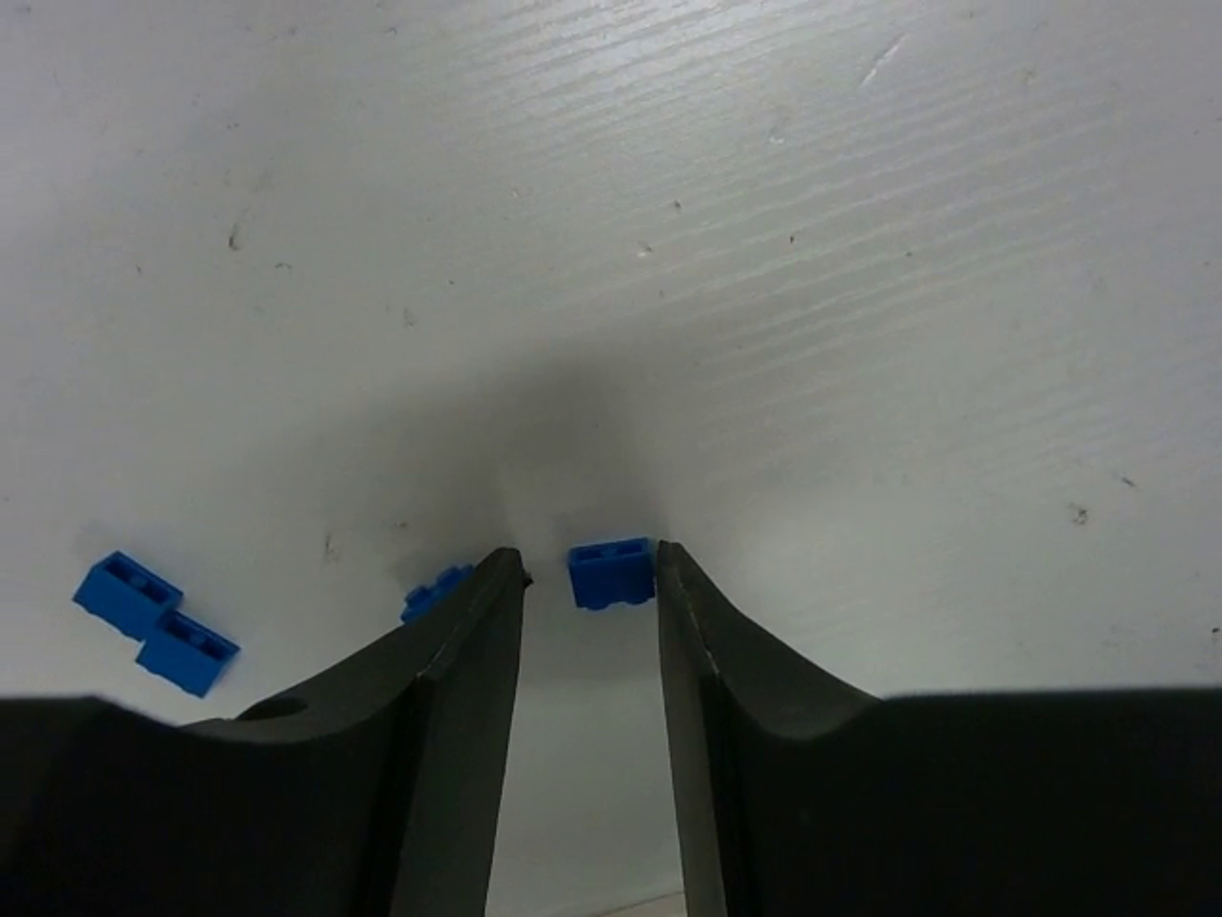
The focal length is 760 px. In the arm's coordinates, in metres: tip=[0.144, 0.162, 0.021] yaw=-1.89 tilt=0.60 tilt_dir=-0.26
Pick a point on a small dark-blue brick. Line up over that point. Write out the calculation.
Small dark-blue brick: pixel (611, 574)
Where the gripper would land: (588, 561)
Error right in the picture ≈ 0.006 m
Error up in the picture ≈ -0.001 m
Picture right, in the arm's axes = (cos(yaw), sin(yaw)) = (cos(-1.89), sin(-1.89)) = (-0.314, -0.949)
Picture up, in the arm's axes = (-sin(yaw), cos(yaw)) = (0.949, -0.314)
Move = error right · picture right + error up · picture up = 0.006 · (-0.314, -0.949) + (-0.001) · (0.949, -0.314) = (-0.003, -0.005) m
Goal = tip + move = (0.144, 0.162) + (-0.003, -0.005) = (0.141, 0.157) m
Length of the move = √((-0.003)² + (-0.005)²) = 0.006 m
Already lined up (within 0.02 m)? 0.006 < 0.02, so yes
